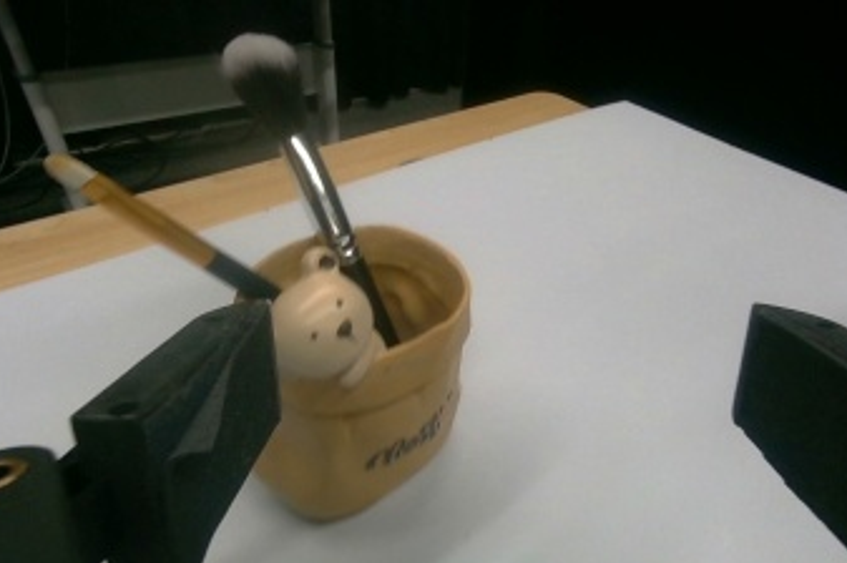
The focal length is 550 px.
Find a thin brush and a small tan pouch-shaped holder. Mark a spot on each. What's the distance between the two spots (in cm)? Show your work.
Thin brush: at (262, 69), depth: about 17.0 cm
Small tan pouch-shaped holder: at (358, 436), depth: about 16.9 cm
Difference across the image: about 11.8 cm
Depth difference = 17.0 - 16.9 = 0.1 cm
Straight-line distance = sqrt(difference across the image^2 + depth difference^2) = sqrt(11.8^2 + 0.1^2) = 11.8 cm
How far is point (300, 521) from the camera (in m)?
0.197
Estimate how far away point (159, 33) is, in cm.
139.5
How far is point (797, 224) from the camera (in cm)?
39.9
